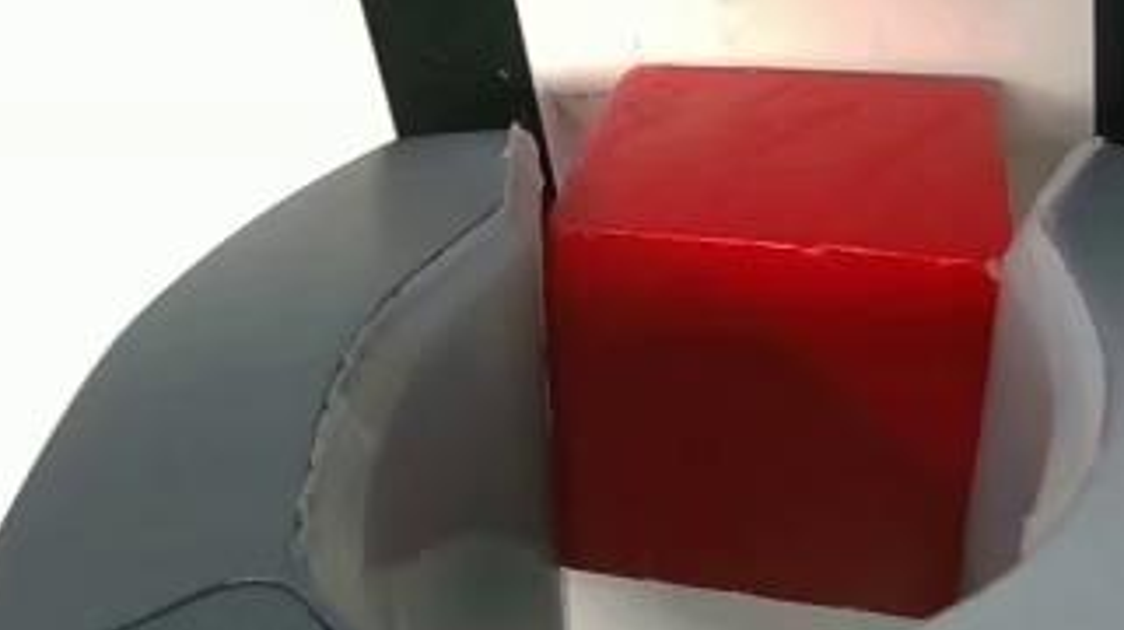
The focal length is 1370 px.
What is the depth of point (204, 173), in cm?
17.4
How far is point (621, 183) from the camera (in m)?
0.132
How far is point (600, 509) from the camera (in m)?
0.136
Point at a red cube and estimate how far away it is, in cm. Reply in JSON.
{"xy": [779, 243], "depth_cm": 12.1}
